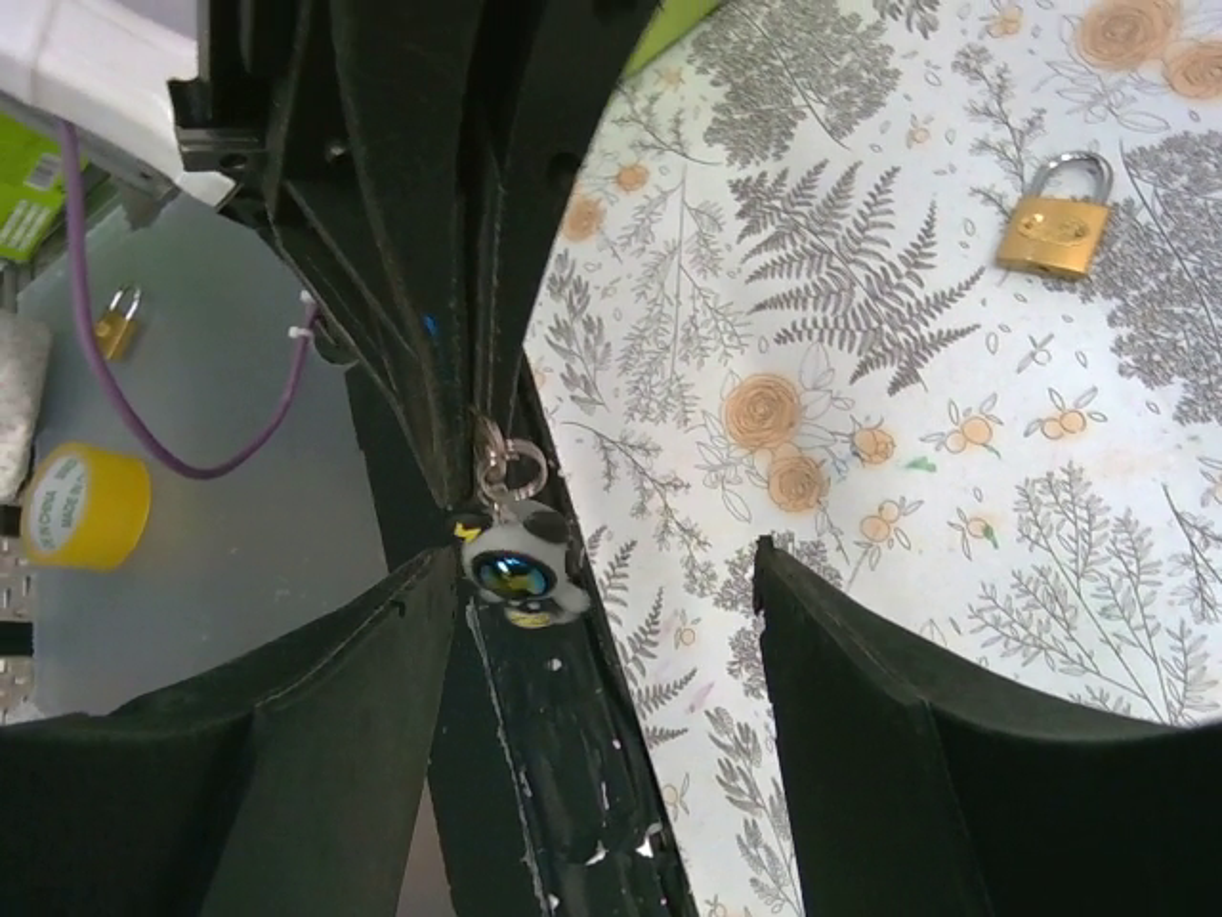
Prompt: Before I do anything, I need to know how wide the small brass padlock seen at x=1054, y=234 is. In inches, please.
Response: Roughly 1.4 in.

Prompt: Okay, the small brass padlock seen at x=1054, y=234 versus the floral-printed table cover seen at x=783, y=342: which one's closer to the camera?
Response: Should be the small brass padlock.

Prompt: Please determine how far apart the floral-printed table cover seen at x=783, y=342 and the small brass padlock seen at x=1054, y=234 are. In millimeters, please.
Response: I get 126 mm.

